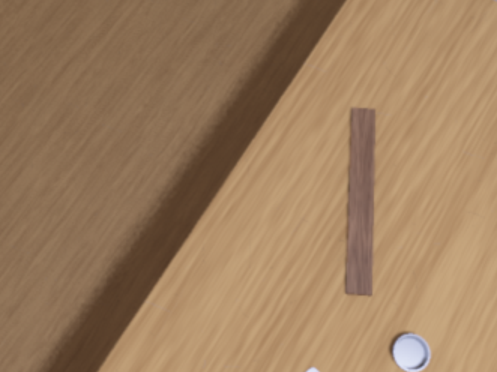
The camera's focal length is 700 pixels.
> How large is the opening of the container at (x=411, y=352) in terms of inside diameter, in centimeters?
approximately 3.7 cm
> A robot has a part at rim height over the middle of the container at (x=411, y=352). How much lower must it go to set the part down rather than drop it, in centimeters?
approximately 1.5 cm
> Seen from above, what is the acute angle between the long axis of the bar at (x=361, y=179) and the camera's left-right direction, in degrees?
approximately 85°
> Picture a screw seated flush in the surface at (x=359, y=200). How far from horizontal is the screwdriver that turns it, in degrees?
approximately 90°
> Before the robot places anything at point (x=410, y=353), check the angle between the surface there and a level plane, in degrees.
approximately 0°
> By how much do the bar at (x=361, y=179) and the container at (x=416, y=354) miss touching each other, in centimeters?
approximately 5.6 cm
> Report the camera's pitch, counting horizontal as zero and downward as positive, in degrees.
approximately 72°
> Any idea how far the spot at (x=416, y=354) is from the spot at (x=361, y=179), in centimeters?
approximately 21.5 cm
